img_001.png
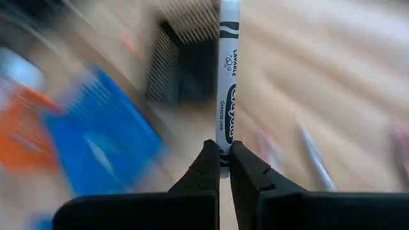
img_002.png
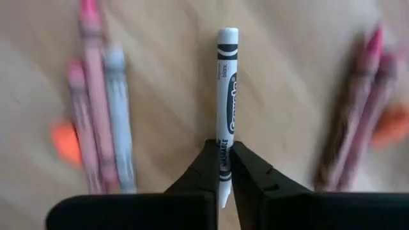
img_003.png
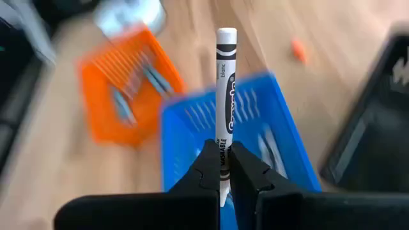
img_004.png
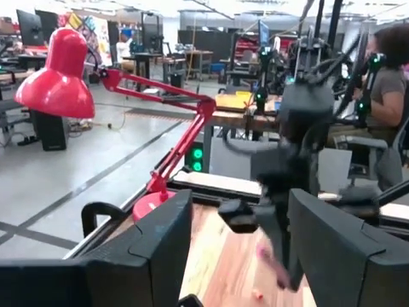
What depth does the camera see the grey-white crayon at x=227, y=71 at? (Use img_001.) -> Roughly 3.6 inches from the viewpoint.
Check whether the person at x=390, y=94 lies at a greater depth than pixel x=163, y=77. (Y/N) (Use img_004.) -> N
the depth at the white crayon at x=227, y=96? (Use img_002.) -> About 3.6 inches from the camera.
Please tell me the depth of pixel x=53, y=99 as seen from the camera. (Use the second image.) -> Around 4.0 inches.
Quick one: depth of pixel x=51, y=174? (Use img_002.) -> 4.6 inches from the camera.
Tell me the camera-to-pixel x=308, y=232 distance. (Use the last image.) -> Looks like 3.4 inches.
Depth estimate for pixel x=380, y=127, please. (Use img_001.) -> 7.9 inches.
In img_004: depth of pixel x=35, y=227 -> About 80.9 inches.
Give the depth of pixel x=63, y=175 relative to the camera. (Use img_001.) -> The camera is 12.4 inches from pixel x=63, y=175.
